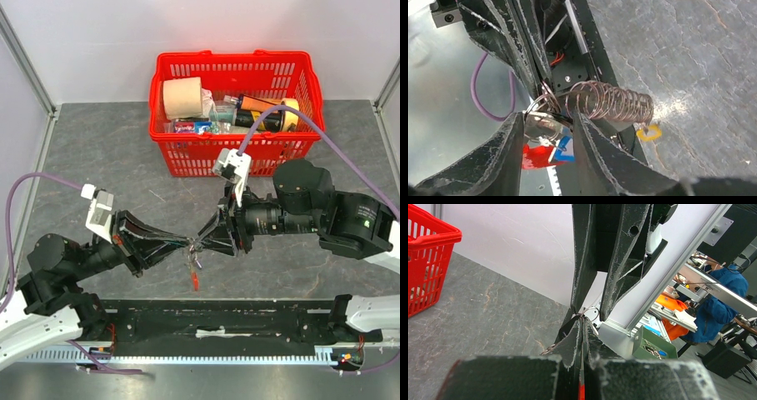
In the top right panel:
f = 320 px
Prompt: how far forward along the gripper's axis is the small brass-yellow clasp @ [647, 131] relative to the finger tips
Give it in cm.
Response: 17 cm

Prompt: Which direction and how far sideways to align the fingertips with the small brass-yellow clasp @ [647, 131]? Give it in cm.
Response: right: 15 cm

